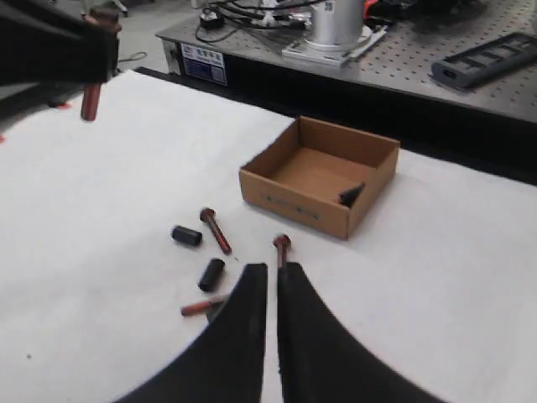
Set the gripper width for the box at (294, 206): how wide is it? 6.1 inches
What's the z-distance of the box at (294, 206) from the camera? 18.5 inches
